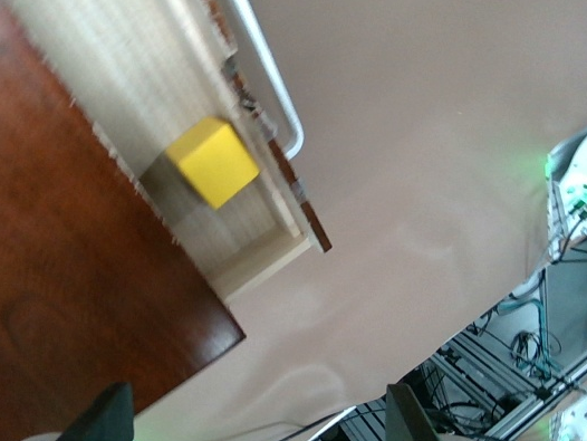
So which is further, the drawer at 122,50 or the point at 79,336? The drawer at 122,50.
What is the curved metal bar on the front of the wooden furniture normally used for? It is a handle for pulling the drawer open and pushing it shut.
Is the point at 350,209 or is the point at 213,184 the farther one from the camera? The point at 350,209.
Camera-to-block at 211,162 range? 33.8 centimetres.
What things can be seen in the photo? Open drawer, block, metal handle, cables, metal framing, floor
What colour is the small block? Bright yellow
